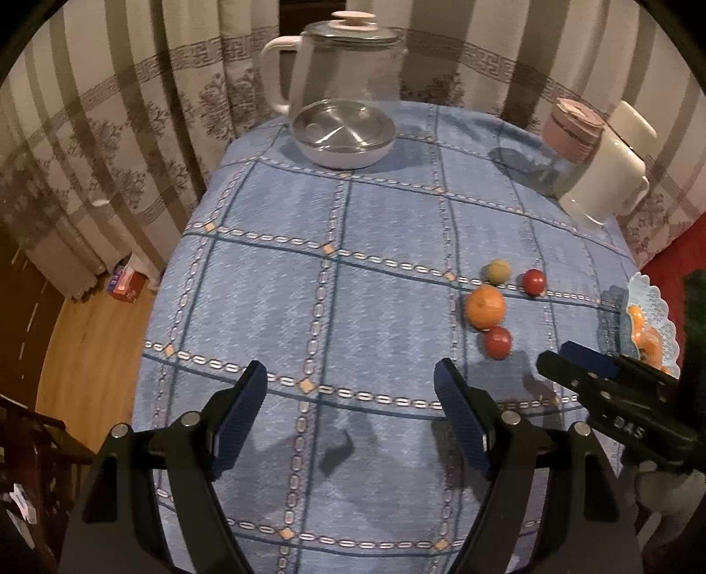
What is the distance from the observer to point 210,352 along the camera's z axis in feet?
0.68

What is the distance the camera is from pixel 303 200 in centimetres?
29.5

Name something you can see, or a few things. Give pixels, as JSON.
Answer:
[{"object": "white thermos jug", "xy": [604, 176]}, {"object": "pink lidded container", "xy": [573, 128]}]

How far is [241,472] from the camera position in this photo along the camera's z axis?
0.540ft

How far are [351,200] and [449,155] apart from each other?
200mm

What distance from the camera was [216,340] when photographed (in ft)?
0.69

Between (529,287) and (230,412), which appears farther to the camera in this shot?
(529,287)

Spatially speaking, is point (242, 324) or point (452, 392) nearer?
point (452, 392)

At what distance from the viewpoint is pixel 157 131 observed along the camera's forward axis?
397mm

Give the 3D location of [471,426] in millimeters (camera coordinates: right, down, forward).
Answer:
(40, 45, 76)

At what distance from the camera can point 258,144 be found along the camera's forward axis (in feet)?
1.14

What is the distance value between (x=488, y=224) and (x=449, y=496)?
0.991 feet

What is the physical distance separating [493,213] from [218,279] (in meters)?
0.34

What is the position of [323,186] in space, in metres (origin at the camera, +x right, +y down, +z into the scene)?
(-0.033, -0.128, 0.315)

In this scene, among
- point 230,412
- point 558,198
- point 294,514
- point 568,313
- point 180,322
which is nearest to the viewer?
point 230,412

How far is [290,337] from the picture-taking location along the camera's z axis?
0.732ft

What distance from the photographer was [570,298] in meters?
0.27

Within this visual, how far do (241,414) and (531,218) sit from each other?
0.41 metres
